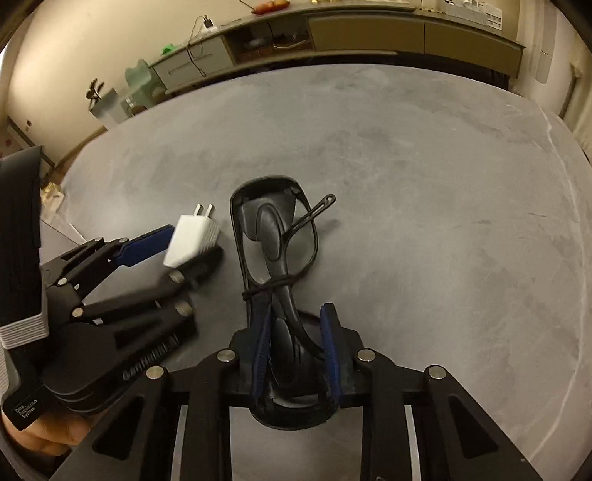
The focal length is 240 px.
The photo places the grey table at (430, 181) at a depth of 15.6 cm.
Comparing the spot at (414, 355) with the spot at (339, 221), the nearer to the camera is the spot at (414, 355).
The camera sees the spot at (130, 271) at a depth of 19.2 cm.
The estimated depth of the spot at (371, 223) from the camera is 15.3 cm.
